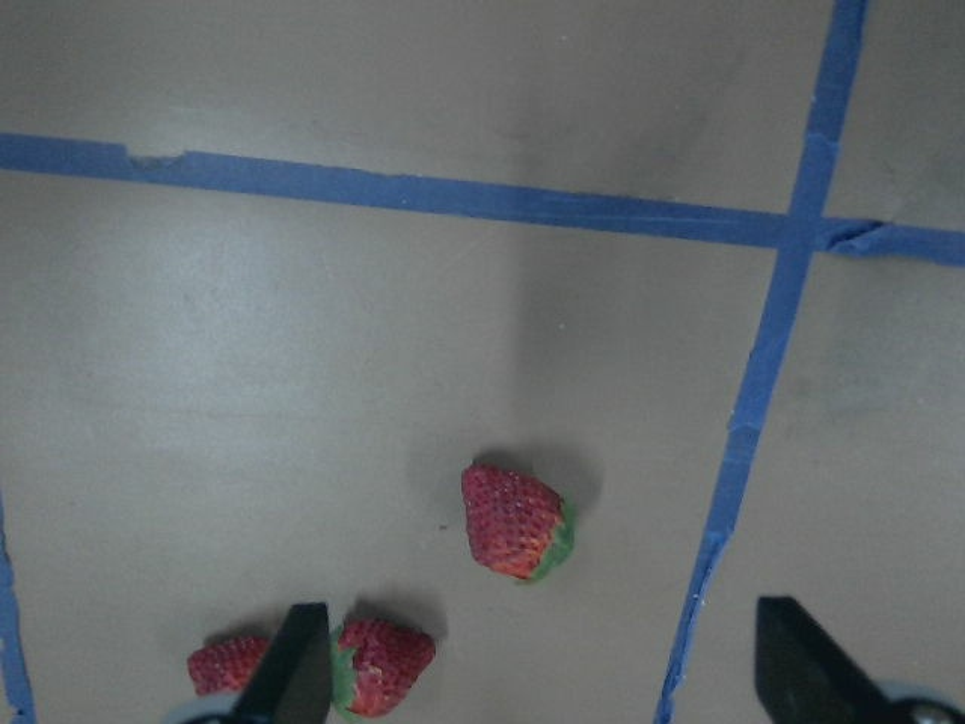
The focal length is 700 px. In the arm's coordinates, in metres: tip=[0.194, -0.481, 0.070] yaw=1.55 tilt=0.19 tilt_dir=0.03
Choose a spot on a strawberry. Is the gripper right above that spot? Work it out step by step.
Strawberry: at (517, 519)
Going straight down, the gripper lands at: (526, 516)
Error right in the picture ~ -0.003 m
Error up in the picture ~ 0.000 m
Picture right, in the arm's axes = (cos(yaw), sin(yaw)) = (cos(1.55), sin(1.55)) = (0.021, 1.000)
Picture up, in the arm's axes = (-sin(yaw), cos(yaw)) = (-1.000, 0.021)
Move = error right * picture right + error up * picture up = -0.003 * (0.021, 1.000) + 0.000 * (-1.000, 0.021) = (0.000, -0.003) m
Goal = tip + move = (0.194, -0.481) + (0.000, -0.003) = (0.194, -0.484) m
Length of the move = sqrt(0.000**2 + (-0.003)**2) = 0.003 m
Lined up (within 0.02 m)? 0.003 < 0.02, so yes
